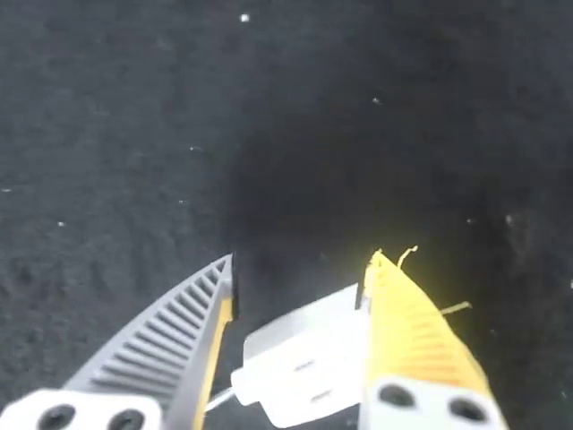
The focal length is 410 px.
I need to know if pixel x=113, y=174 is closer than 8 cm to the camera.
No.

please estimate depth for the white outlet socket at x=304, y=367
(Unit: cm)
11.6 cm.

What's the distance from my viewpoint to pixel x=246, y=309? (Unit: cm)
13.9 cm.

From this vantage point, how far off is pixel x=55, y=306? (Unit: cm)
13.5 cm.

What distance separates the white outlet socket at x=304, y=367 from pixel x=113, y=174? (Unit: cm)
8.2 cm.

How far into the scene is pixel x=362, y=13, counting from the camera? (Unit: cm)
12.4 cm.

Please estimate how far pixel x=551, y=69 lies from pixel x=439, y=128. (Unit: cm)
4.1 cm.

